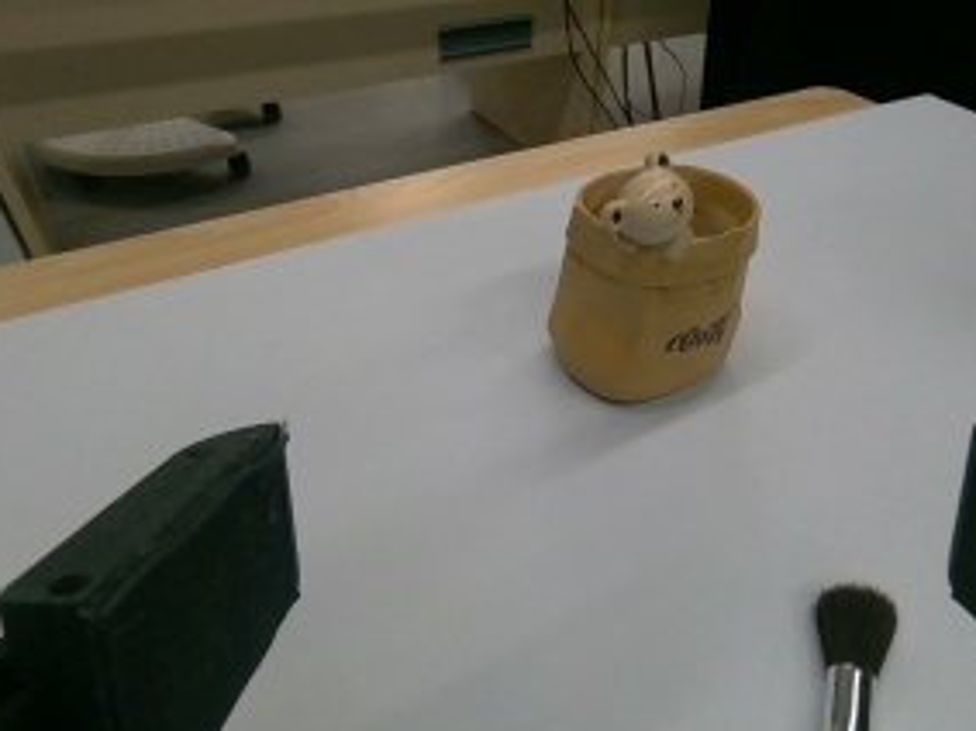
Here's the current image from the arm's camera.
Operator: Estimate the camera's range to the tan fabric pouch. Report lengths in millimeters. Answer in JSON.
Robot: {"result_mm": 288}
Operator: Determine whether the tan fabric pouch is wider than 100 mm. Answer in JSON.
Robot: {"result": false}
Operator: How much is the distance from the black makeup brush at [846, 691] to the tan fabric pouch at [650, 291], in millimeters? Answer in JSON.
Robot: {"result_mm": 154}
